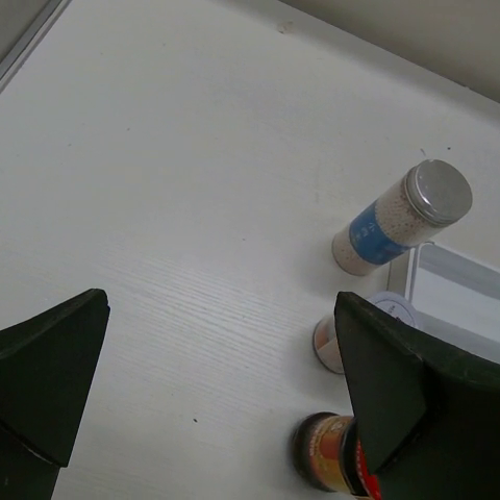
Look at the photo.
Does the white-and-blue bottle @ (398, 221) have a width larger than 10 centimeters?
Answer: No
Report the longest visible dimension of the white-and-blue bottle @ (398, 221). Use centimetres. Answer in a sentence.
Answer: It's 15.5 centimeters long.
In terms of distance to the camera, which is greater: the white-and-blue bottle @ (398, 221) or the amber bottle @ (325, 450)? Answer in a sentence.
Answer: That would be the white-and-blue bottle.
Estimate the distance that separates the amber bottle @ (325, 450) and the jar @ (328, 344). Use centimetres. Tell me briefly.
Answer: Around 10.3 centimeters.
